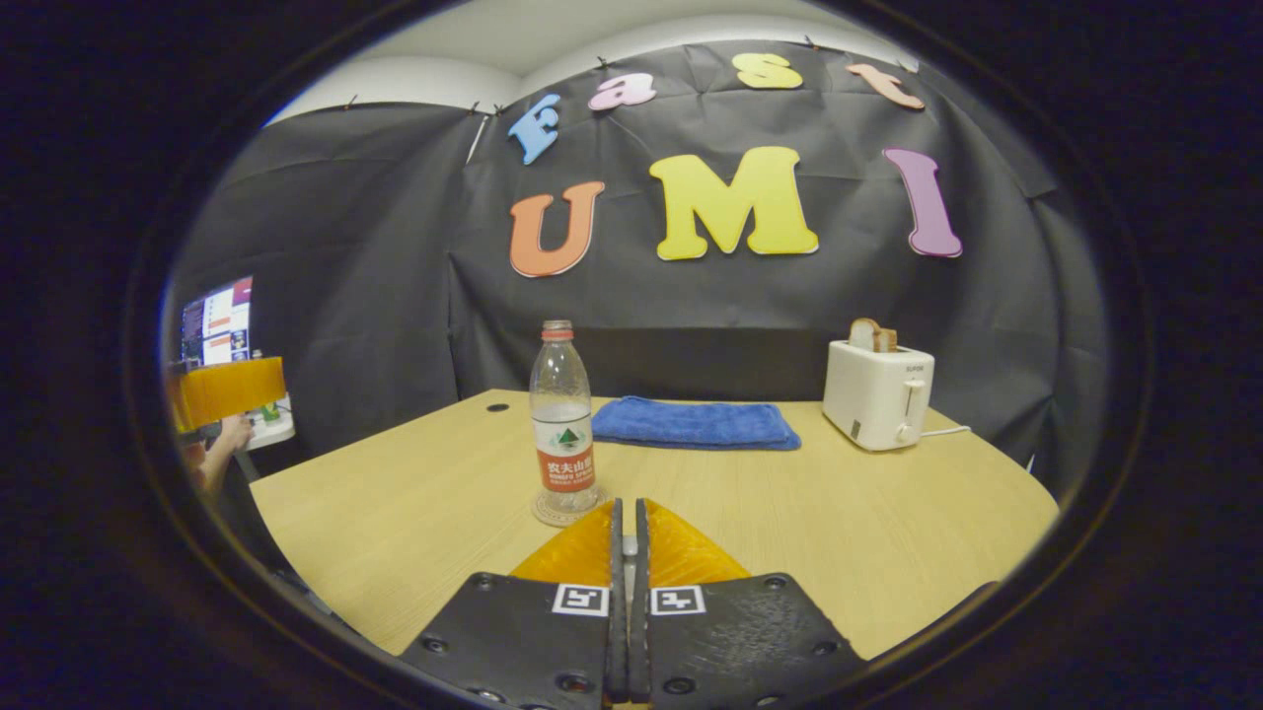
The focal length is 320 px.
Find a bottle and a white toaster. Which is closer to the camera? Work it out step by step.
Bottle: pixel (558, 376), depth ≈ 29.8 cm
White toaster: pixel (879, 383), depth ≈ 35.3 cm
Depths: 29.8 < 35.3
Closer: bottle
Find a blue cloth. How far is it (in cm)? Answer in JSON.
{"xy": [646, 422], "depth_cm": 54.8}
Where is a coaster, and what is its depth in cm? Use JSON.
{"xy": [558, 519], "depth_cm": 30.0}
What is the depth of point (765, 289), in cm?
61.7
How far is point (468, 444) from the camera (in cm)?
50.9
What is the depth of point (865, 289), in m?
0.512
